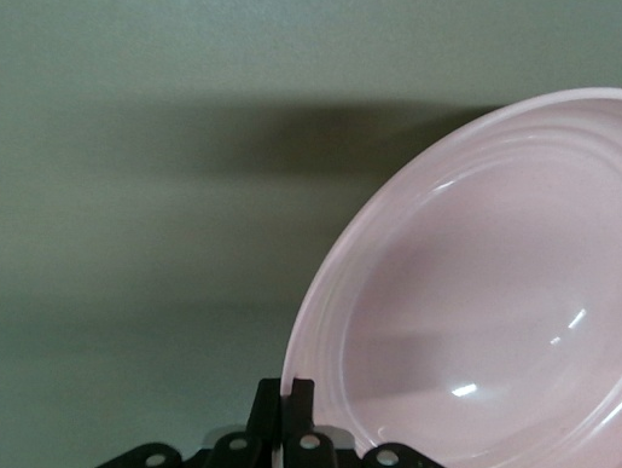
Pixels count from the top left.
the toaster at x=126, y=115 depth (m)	toaster not found
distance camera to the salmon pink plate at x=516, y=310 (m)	0.17
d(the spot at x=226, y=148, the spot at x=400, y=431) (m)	0.13
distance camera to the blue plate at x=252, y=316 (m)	blue plate not visible
